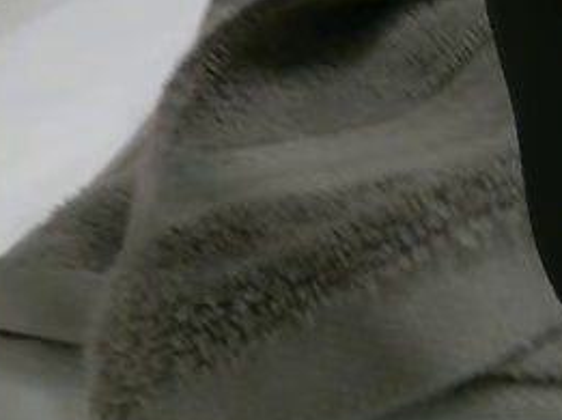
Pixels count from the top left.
Roughly how much farther back than pixel (41, 177) is pixel (37, 119)? Answer in cm.
approximately 5.6 cm
How far does the camera sit from pixel (91, 11)? Answer in cm.
approximately 50.4 cm
depth from camera for pixel (18, 143)
Answer in cm.
approximately 34.6 cm
Find the distance between pixel (78, 72) and the camera. Answer in cm.
approximately 40.6 cm
How far apart are pixel (37, 119) and pixel (91, 11) in real space, point to point? Answer in cm.
approximately 16.1 cm
